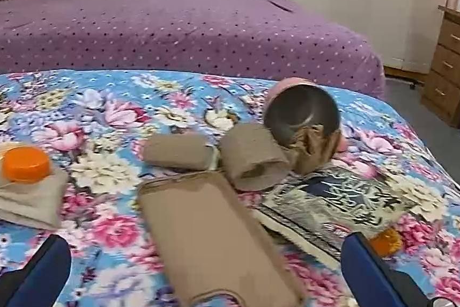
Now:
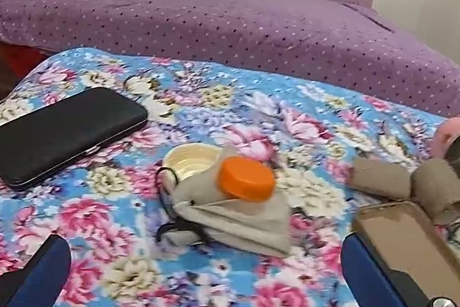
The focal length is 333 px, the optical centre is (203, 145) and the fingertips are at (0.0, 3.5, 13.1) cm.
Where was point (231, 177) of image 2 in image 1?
[8, 165]
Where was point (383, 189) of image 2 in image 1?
[180, 162]
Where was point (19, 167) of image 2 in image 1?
out of view
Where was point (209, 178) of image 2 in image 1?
out of view
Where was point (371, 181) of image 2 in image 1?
[166, 155]
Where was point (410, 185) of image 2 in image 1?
[217, 154]
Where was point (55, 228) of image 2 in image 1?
out of view
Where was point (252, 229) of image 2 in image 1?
[22, 206]
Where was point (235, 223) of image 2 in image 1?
[10, 202]
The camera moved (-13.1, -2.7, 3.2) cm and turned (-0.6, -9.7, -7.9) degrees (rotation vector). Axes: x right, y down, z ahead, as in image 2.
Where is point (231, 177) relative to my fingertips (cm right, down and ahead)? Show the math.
In image 1: (8, 165)
Lens distortion: too large to triangulate
Depth ≈ 21.5 cm
Right of the camera = (x - centre x) · depth / focal length = (231 - 203) · 21.5 / 333 = 1.8 cm
Down from the camera = (y - centre y) · depth / focal length = (177 - 145) · 21.5 / 333 = 2.1 cm
From the fingertips = (right, down, depth) - fingertips = (1.8, 2.1, 21.5) - (0.0, 3.5, 13.1) = (1.8, -1.4, 8.4) cm
Between the fingers? no
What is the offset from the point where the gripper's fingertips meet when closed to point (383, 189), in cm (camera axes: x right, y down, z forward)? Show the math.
In image 1: (180, 162)
Lens distortion: too large to triangulate
Depth ≈ 25.2 cm
Right of the camera ≈ 15.3 cm
Down from the camera ≈ 3.8 cm
From the fingertips = (right, down, depth) - fingertips = (15.3, 3.8, 25.2) - (0.0, 3.5, 13.1) = (15.3, 0.3, 12.1) cm
Between the fingers? no
